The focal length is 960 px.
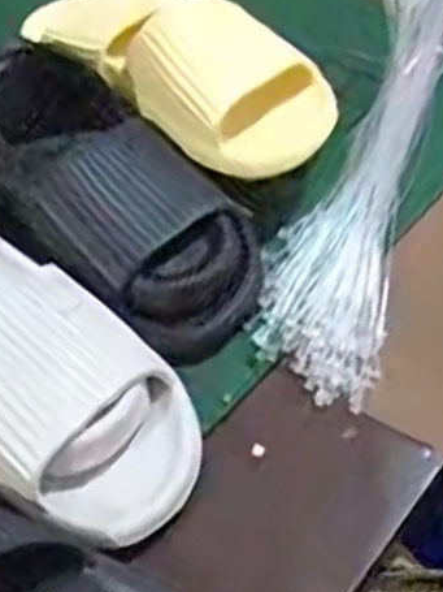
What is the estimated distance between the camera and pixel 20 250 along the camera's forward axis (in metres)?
0.549

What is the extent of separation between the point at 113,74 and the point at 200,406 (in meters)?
0.240

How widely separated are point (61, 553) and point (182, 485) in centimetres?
6.6

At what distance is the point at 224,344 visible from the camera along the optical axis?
21.27 inches

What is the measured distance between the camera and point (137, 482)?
47.7 cm

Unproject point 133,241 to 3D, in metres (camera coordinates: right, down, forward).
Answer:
(-0.055, -0.034, 0.606)

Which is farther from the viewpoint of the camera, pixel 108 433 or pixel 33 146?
pixel 33 146

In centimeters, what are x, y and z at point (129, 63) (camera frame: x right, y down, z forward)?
(-5.8, -14.7, 61.1)

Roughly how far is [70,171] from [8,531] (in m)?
0.240

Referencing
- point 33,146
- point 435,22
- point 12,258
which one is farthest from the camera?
point 435,22

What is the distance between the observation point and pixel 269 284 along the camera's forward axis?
55.7 cm

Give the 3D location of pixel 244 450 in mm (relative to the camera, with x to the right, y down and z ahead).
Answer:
(13, 83, 513)

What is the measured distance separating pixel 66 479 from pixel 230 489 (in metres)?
0.087

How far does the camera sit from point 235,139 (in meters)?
0.568

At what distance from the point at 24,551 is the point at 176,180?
0.250 metres

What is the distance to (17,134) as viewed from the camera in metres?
0.609

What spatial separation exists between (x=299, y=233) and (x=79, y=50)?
0.201 m

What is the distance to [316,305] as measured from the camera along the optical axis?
546 millimetres

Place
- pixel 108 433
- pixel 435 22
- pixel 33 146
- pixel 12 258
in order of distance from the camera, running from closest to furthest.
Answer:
pixel 108 433, pixel 12 258, pixel 33 146, pixel 435 22

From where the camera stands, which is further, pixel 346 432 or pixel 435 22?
pixel 435 22

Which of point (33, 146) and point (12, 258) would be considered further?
point (33, 146)

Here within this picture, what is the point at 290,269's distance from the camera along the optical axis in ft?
1.838

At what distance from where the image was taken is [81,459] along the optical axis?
481 mm
